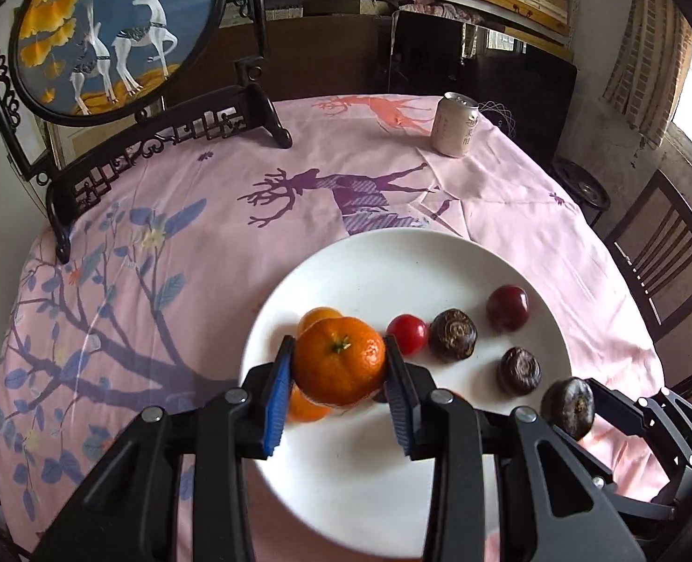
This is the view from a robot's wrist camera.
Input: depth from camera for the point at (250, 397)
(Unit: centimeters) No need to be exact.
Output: The camera is 8cm from the point at (250, 397).
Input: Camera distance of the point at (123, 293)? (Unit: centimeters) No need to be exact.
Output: Its depth is about 23cm.
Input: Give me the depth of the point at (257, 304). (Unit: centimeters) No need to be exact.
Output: 23cm or so.
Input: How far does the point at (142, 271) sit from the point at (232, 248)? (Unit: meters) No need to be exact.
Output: It comes to 0.11m.
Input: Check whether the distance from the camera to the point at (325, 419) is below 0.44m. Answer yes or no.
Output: yes
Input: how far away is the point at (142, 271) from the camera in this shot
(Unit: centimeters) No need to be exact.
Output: Close to 25cm.
